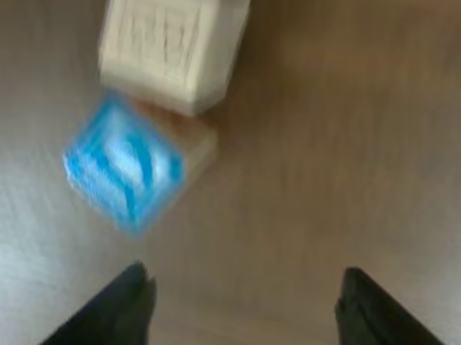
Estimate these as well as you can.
Vertically, in the gripper's view, how far is the cube at (177, 4) from the jaws' center line in inches? Roughly is fine.
up 2 in

Gripper needs to go left or right to reach the cube at (177, 4)?
left

What's the range from the camera to the cube at (177, 4) in inches? Roughly is fine.
4 in

